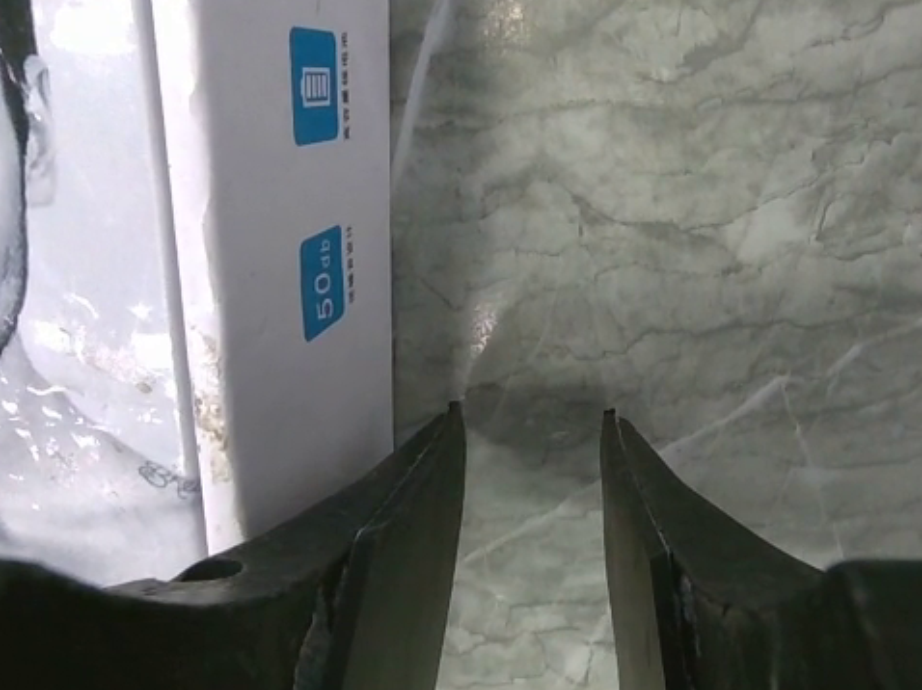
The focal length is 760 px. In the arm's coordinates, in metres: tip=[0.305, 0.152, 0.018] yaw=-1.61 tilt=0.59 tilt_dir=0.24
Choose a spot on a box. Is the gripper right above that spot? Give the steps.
Box: pixel (159, 272)
Going straight down, the gripper lands at: (537, 419)
Gap right in the image ≈ -0.031 m
Gap up in the image ≈ 0.045 m
Image right, in the arm's axes = (cos(yaw), sin(yaw)) = (cos(-1.61), sin(-1.61)) = (-0.039, -0.999)
Image up, in the arm's axes = (-sin(yaw), cos(yaw)) = (0.999, -0.039)
Move = gap right × image right + gap up × image up = -0.031 × (-0.039, -0.999) + 0.045 × (0.999, -0.039) = (0.046, 0.029) m
Goal = tip + move = (0.305, 0.152) + (0.046, 0.029) = (0.351, 0.181) m
Length of the move = √(0.046² + 0.029²) = 0.054 m
Lined up (within 0.02 m)? 0.054 ≥ 0.02, so no
